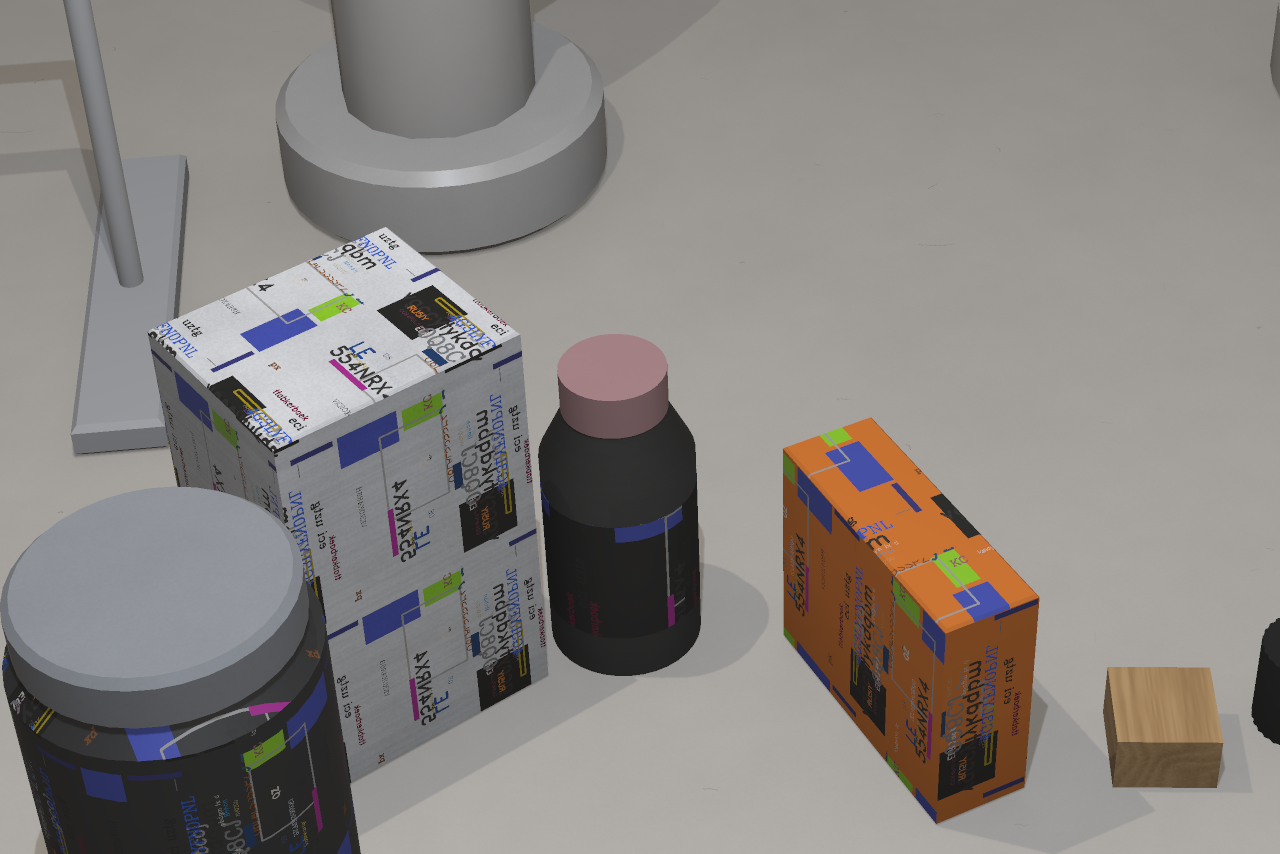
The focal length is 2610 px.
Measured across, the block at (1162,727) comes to 3.1 centimeters.
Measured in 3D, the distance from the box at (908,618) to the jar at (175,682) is 21.1 centimeters.
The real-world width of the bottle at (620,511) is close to 4.3 centimeters.
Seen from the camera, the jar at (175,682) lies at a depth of 55.0 centimeters.
